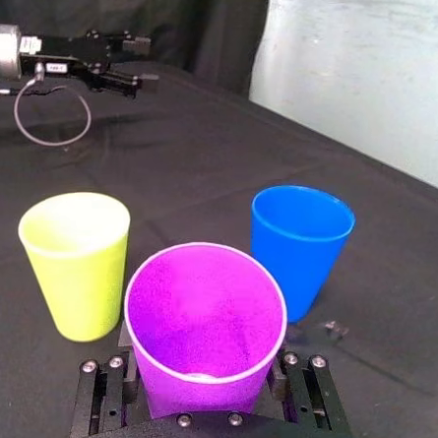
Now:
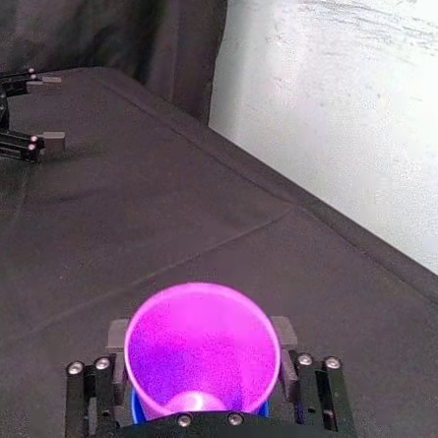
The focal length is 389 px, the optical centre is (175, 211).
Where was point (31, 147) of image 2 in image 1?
[134, 83]
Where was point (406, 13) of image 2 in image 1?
[436, 3]
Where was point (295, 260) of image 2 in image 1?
[347, 189]
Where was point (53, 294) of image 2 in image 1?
[148, 201]
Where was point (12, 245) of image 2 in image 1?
[106, 171]
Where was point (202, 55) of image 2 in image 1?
[245, 52]
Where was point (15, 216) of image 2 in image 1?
[104, 154]
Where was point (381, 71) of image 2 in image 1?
[413, 57]
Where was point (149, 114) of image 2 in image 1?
[203, 94]
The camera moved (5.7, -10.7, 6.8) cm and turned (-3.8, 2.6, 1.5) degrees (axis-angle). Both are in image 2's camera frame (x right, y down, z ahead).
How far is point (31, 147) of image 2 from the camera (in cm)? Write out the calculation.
In image 1: (134, 83)
Lens distortion: small
Corrected for the turn = (134, 83) rotated by (3.8, -2.6, -1.5) degrees = (111, 54)
Shift in y = 54 − 147 = -93 px
Pixels from centre = 54 − 211 = -157 px
Depth = (focal length × move down − pixels from centre × move ahead) / shift = (389 × (-10.7) − (-157) × 6.8) / (-93) = (-4162.3 − (-1067.6)) / (-93) = -3094.7 / (-93) = 33.3 cm
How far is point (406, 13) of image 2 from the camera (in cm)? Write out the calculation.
In image 1: (436, 3)
Lens distortion: small
Corrected for the turn = (436, 3) rotated by (3.8, -2.6, -1.5) degrees = (415, -31)
Shift in y = -31 − 13 = -44 px
Pixels from centre = -31 − 211 = -242 px
Depth = (focal length × move down − pixels from centre × move ahead) / shift = (389 × (-10.7) − (-242) × 6.8) / (-44) = (-4162.3 − (-1645.6)) / (-44) = -2516.7 / (-44) = 57.2 cm
